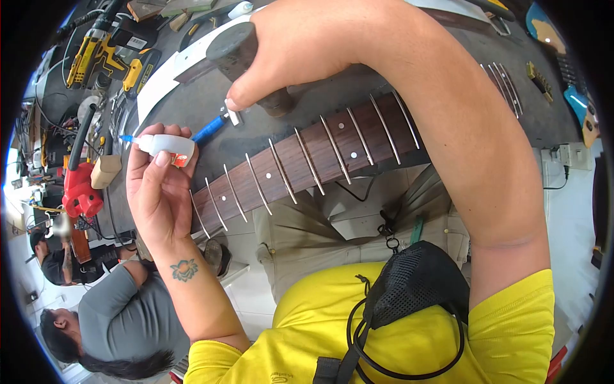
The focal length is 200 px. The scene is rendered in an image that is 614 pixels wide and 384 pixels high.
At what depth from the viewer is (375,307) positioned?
7.46 inches

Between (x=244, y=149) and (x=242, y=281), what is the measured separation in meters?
1.115

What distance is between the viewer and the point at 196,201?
0.226m

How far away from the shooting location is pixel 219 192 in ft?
0.701

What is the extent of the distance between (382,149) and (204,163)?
21.8 cm

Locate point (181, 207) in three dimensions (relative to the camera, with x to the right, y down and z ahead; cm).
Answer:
(-15.5, 0.7, 20.8)

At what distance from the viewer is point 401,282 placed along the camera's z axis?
0.198m

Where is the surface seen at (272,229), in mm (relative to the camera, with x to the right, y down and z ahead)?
(-81, 64, 449)

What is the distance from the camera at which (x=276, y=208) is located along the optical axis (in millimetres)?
458

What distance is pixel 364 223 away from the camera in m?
0.952

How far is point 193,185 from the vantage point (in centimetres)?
24.5

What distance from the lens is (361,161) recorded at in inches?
6.69

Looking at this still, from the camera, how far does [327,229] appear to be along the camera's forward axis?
47.0 centimetres

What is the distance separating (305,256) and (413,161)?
0.323m

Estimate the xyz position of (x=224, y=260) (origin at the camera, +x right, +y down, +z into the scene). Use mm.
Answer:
(-516, 365, 1109)

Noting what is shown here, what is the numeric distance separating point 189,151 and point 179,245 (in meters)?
0.122

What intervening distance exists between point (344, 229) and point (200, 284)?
803 millimetres
